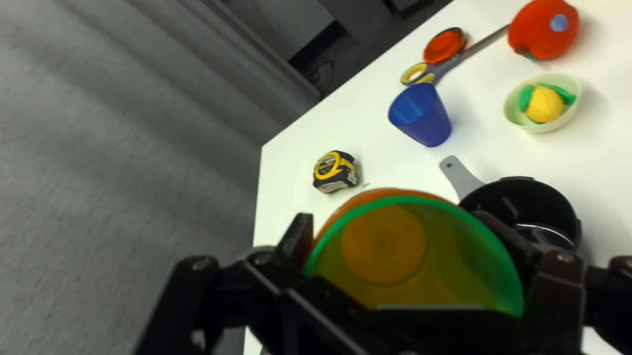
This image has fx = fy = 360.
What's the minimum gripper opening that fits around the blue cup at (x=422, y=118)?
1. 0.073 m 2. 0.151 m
1
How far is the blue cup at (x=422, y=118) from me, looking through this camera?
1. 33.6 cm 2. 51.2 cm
2
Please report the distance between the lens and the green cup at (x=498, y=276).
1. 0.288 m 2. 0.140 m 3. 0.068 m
2
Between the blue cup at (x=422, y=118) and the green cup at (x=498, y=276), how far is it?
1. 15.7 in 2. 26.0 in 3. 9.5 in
1
